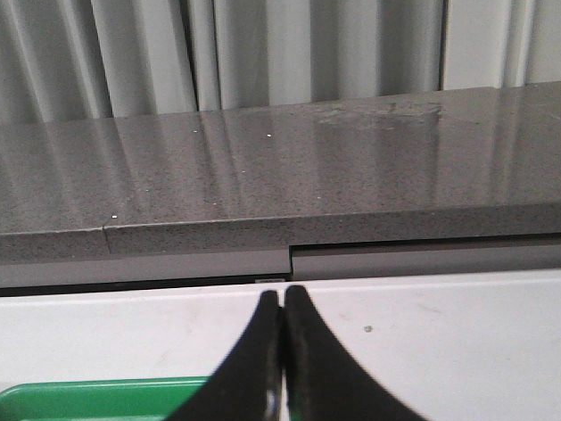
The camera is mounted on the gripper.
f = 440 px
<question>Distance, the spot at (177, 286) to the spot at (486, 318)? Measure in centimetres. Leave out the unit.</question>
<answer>37.5</answer>
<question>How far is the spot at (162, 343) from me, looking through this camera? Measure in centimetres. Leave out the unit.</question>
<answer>48.7</answer>
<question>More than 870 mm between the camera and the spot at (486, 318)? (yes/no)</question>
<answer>no</answer>
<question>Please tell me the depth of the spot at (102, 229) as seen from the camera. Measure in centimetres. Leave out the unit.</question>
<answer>53.8</answer>
